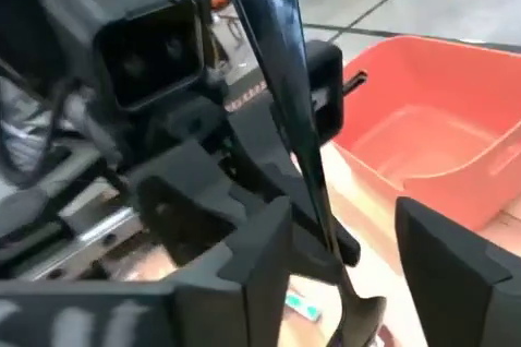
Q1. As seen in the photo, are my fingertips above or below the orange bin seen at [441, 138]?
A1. below

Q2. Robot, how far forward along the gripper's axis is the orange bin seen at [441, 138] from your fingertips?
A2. 37.0 centimeters

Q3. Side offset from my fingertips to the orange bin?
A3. right: 17.0 centimeters

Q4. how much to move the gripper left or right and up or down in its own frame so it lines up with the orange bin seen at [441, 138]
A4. right: 17.0 centimeters; down: 9.7 centimeters

